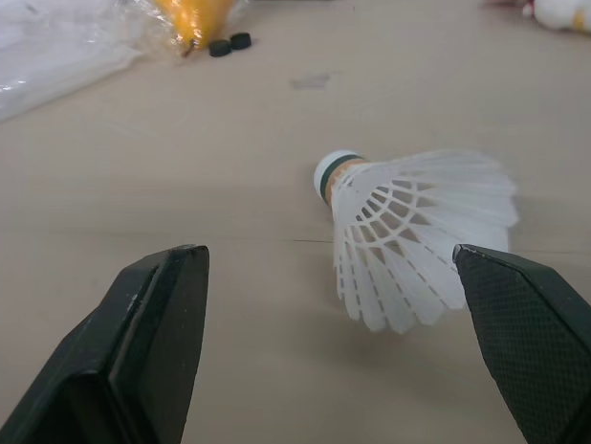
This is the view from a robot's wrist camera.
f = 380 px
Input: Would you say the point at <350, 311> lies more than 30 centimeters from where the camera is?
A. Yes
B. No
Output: B
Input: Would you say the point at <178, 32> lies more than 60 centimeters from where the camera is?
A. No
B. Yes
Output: A
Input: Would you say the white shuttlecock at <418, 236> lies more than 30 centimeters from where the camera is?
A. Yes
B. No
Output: B
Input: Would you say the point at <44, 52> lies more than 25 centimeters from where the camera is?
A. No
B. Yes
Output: B
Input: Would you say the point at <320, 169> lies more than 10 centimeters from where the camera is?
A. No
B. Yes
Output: B
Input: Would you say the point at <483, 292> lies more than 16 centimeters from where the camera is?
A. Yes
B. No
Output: B
